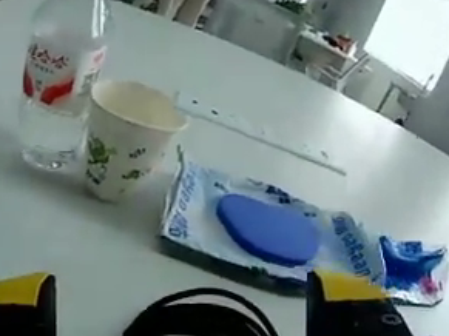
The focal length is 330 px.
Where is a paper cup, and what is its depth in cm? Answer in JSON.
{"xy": [121, 148], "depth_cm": 22.3}
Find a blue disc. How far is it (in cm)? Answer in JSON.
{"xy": [275, 233], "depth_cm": 27.4}
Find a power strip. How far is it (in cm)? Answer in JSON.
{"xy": [230, 117], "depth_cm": 48.5}
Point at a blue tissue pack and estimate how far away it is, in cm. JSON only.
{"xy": [241, 228], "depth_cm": 26.5}
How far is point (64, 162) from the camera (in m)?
0.263
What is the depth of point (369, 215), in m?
0.386
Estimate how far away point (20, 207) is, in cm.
21.3
